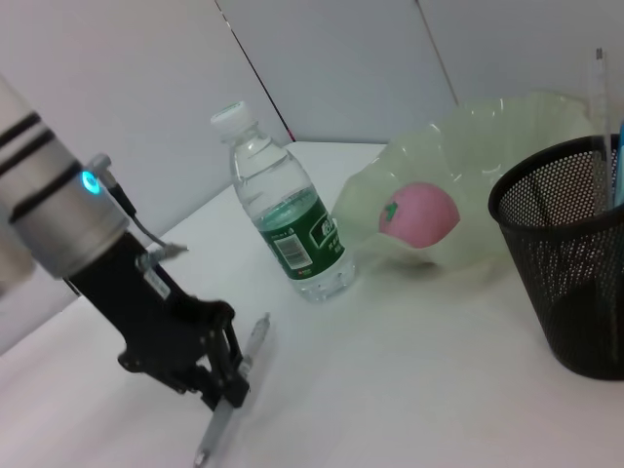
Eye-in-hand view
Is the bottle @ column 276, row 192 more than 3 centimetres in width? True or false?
true
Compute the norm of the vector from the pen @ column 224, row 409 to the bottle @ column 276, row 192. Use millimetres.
Straight line: 168 millimetres.
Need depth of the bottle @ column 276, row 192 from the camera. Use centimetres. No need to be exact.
The depth is 47 centimetres.
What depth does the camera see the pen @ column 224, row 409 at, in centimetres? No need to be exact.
It's 43 centimetres away.
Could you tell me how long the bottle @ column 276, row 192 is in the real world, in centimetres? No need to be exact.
About 18 centimetres, I think.
